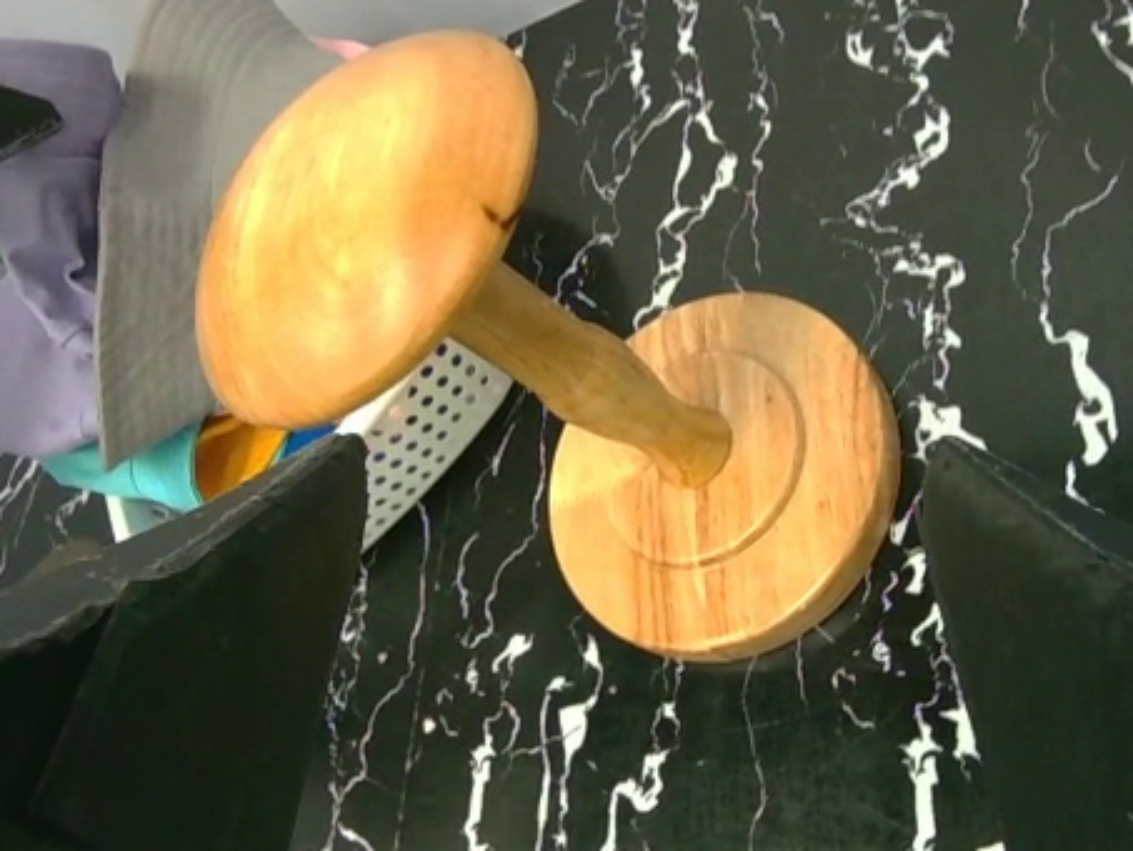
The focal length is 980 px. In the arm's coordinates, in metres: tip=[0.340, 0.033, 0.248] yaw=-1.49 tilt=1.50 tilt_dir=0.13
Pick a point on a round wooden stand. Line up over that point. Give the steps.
Round wooden stand: pixel (726, 469)
Spot straight below the gripper: (1018, 745)
Error right in the image ~ -0.082 m
Error up in the image ~ 0.107 m
Image right, in the arm's axes = (cos(yaw), sin(yaw)) = (cos(-1.49), sin(-1.49)) = (0.081, -0.997)
Image up, in the arm's axes = (-sin(yaw), cos(yaw)) = (0.997, 0.081)
Move = error right * image right + error up * image up = -0.082 * (0.081, -0.997) + 0.107 * (0.997, 0.081) = (0.100, 0.090) m
Goal = tip + move = (0.340, 0.033) + (0.100, 0.090) = (0.440, 0.123) m
Length of the move = sqrt(0.100**2 + 0.090**2) = 0.135 m
Lined up already (within 0.02 m)? 0.135 >= 0.02, so no
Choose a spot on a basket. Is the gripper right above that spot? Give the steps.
Basket: pixel (416, 426)
Spot straight below the gripper: (1018, 745)
Error right in the image ~ -0.226 m
Error up in the image ~ 0.156 m
Image right, in the arm's axes = (cos(yaw), sin(yaw)) = (cos(-1.49), sin(-1.49)) = (0.081, -0.997)
Image up, in the arm's axes = (-sin(yaw), cos(yaw)) = (0.997, 0.081)
Move = error right * image right + error up * image up = -0.226 * (0.081, -0.997) + 0.156 * (0.997, 0.081) = (0.137, 0.238) m
Goal = tip + move = (0.340, 0.033) + (0.137, 0.238) = (0.477, 0.271) m
Length of the move = sqrt(0.137**2 + 0.238**2) = 0.275 m
Lined up (within 0.02 m)? 0.275 >= 0.02, so no
